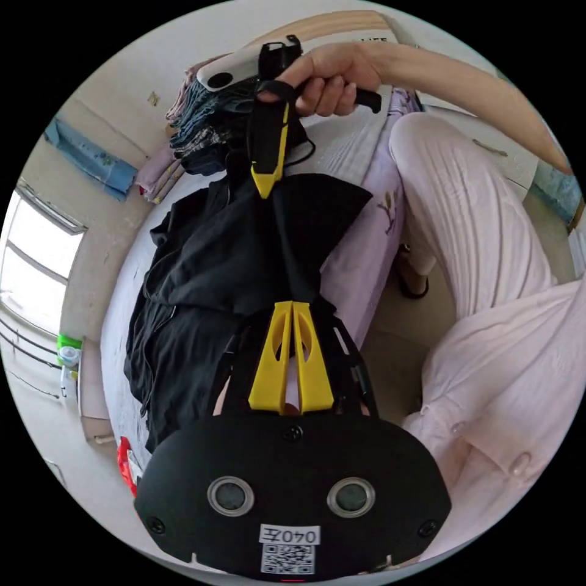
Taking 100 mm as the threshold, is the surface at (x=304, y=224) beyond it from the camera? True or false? true
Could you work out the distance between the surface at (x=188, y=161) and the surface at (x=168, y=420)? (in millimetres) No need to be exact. 1090 mm
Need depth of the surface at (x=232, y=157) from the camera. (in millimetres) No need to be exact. 327 mm
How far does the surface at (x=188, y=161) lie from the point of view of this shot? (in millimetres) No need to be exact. 622 mm
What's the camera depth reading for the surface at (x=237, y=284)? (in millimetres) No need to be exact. 232 mm
